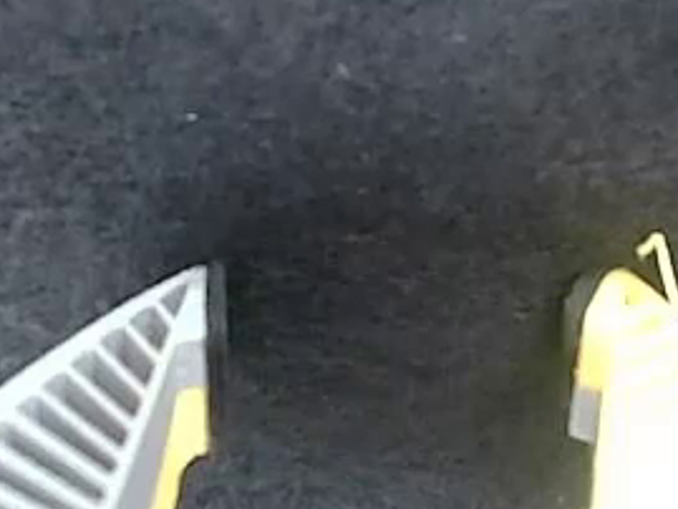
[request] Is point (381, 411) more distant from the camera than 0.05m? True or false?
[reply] true
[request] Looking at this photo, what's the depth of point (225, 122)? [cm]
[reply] 10.3cm
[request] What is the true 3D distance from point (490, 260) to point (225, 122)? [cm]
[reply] 3.0cm
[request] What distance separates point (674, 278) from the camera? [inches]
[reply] 4.6in
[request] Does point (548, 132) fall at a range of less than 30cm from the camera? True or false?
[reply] true
